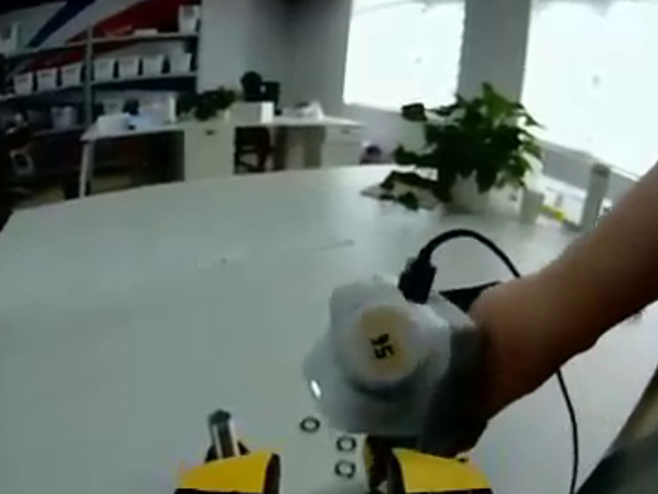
Measured from the camera, is the washers seen at (347,443) farther than the plant seen at (478,146)?
A) No
B) Yes
A)

Tell me: the stud seen at (222,432) or the spot at pixel (23,104), which is nearer the camera?
A) the stud seen at (222,432)
B) the spot at pixel (23,104)
A)

Tell me the distance from the viewpoint to the spot at pixel (293,356).
A) 17.1 inches
B) 48.8 inches
C) 28.9 inches
A)

How far into the scene is the spot at pixel (445,286), counting from the camera?
A) 39.1 inches
B) 62.2 inches
C) 24.5 inches
D) 99.1 inches
C)

